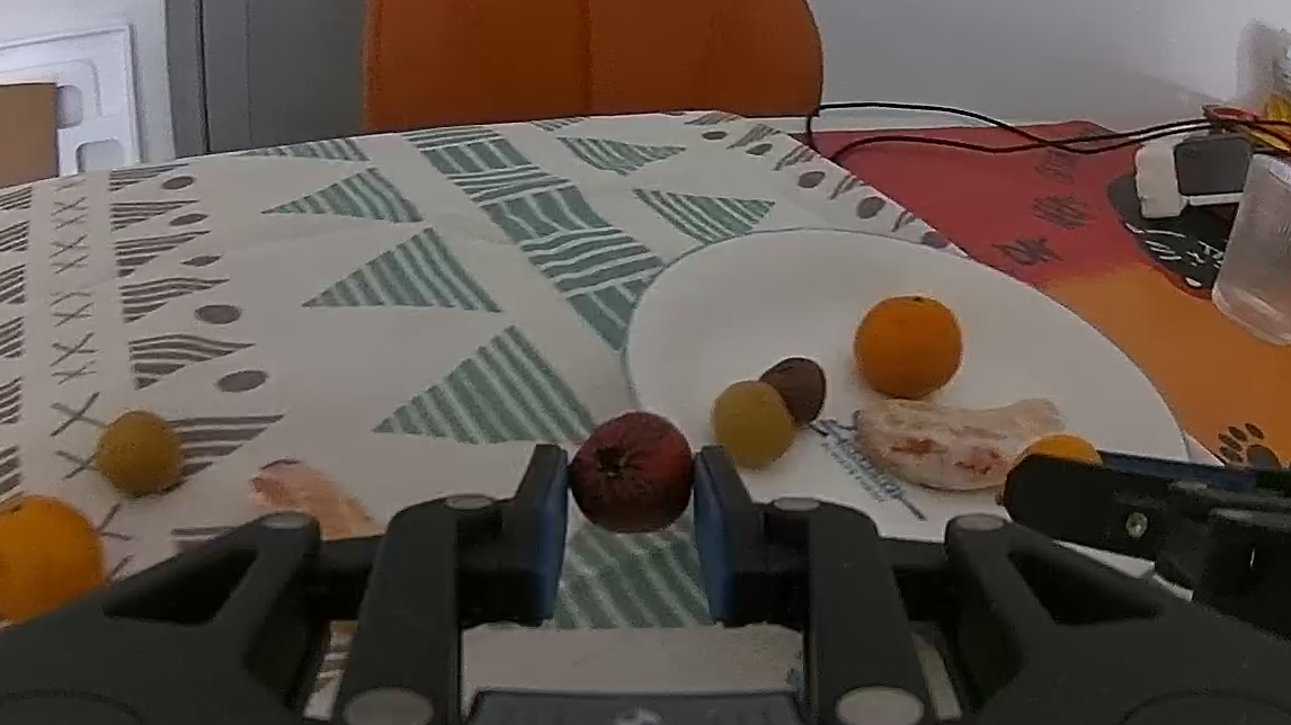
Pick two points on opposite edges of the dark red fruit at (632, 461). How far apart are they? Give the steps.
True size ~ 2.1 cm
Endpoints: (632, 412), (632, 533)
Apparent size = 533 - 412 = 121 px
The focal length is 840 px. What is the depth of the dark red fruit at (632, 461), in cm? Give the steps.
Depth = focal length * true size / apparent size = 840 * 2.1 / 121 = 14.6 cm
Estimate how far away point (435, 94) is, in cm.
67.1
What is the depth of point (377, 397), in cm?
27.9
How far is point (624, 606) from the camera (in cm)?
21.9
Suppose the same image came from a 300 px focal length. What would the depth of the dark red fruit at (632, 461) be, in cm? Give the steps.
Depth = focal length * true size / apparent size = 300 * 2.1 / 121 = 5.2 cm
